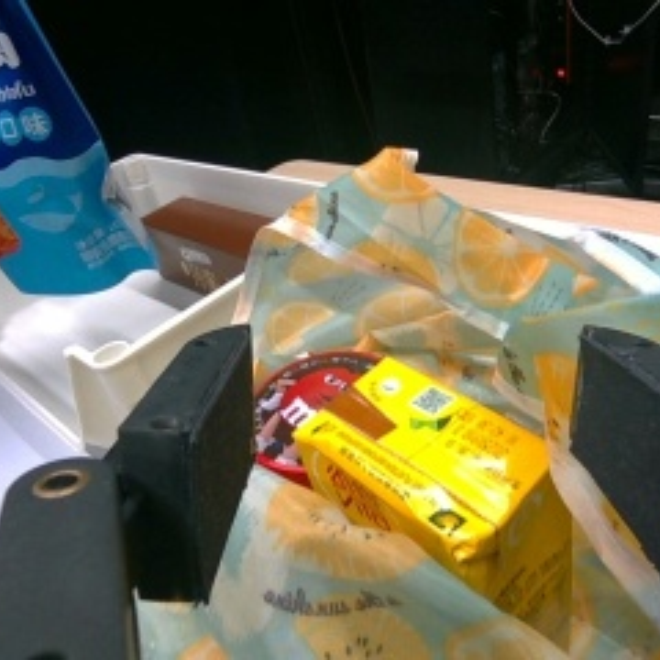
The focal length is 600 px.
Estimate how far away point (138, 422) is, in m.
0.071
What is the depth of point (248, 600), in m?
0.153
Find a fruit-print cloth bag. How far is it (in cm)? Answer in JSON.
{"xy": [394, 273], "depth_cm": 23.7}
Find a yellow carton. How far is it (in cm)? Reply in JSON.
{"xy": [430, 468], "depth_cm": 14.5}
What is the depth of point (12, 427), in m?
0.368
